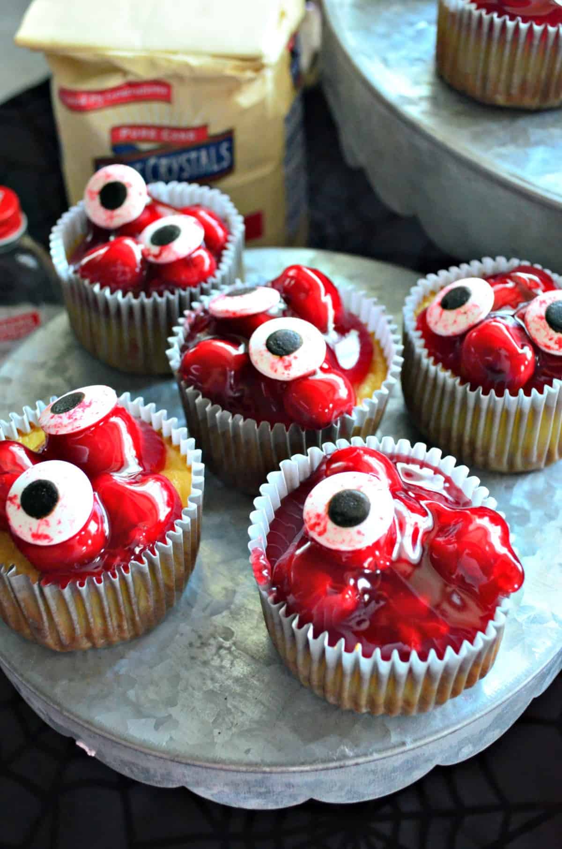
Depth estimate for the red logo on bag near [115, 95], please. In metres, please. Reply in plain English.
From the viewpoint of this photo, the red logo on bag near [115, 95] is 0.535 metres away.
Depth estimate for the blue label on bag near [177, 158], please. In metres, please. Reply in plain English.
From the viewpoint of this photo, the blue label on bag near [177, 158] is 0.554 metres away.
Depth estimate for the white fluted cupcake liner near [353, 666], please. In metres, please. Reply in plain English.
From the viewpoint of this photo, the white fluted cupcake liner near [353, 666] is 0.377 metres away.
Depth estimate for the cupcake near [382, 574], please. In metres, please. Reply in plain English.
From the viewpoint of this photo, the cupcake near [382, 574] is 0.383 metres away.
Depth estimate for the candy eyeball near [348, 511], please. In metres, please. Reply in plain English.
From the viewpoint of this photo, the candy eyeball near [348, 511] is 0.374 metres away.
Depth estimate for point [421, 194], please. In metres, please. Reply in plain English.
From the viewpoint of this photo, point [421, 194] is 0.536 metres away.
